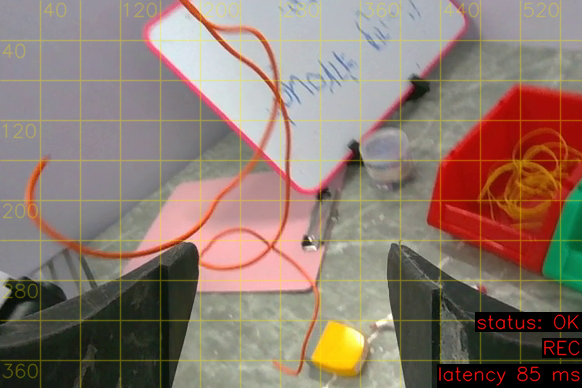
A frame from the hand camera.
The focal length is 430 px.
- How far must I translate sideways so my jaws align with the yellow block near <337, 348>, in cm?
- About 3.2 cm right.
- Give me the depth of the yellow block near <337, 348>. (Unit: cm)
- 39.3 cm from the camera.
